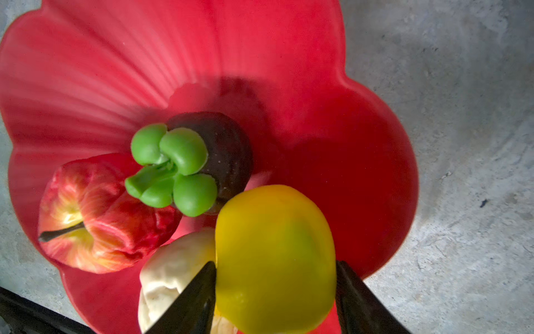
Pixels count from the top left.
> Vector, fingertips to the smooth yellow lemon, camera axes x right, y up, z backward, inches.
(0.1, 0.2, 0.9)
